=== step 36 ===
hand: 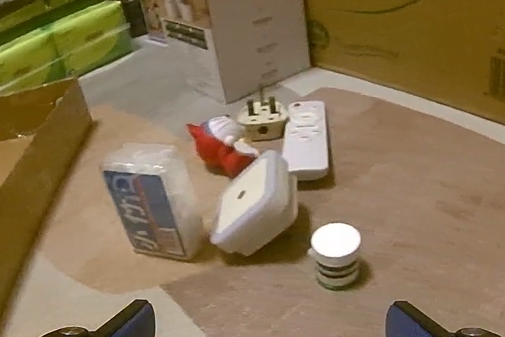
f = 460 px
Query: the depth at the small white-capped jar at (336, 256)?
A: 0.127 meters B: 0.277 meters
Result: B
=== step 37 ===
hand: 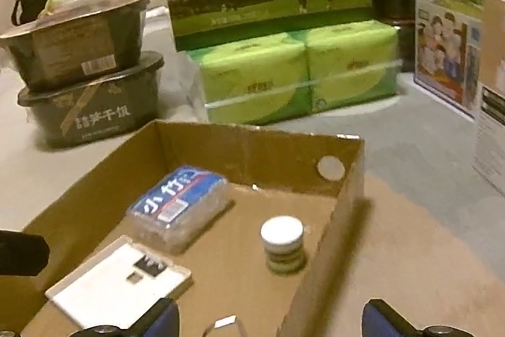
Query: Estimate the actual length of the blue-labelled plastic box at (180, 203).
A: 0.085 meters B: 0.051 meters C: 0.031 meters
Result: A
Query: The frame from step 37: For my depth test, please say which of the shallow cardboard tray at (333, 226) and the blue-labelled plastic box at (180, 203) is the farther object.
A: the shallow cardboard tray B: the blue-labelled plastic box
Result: B
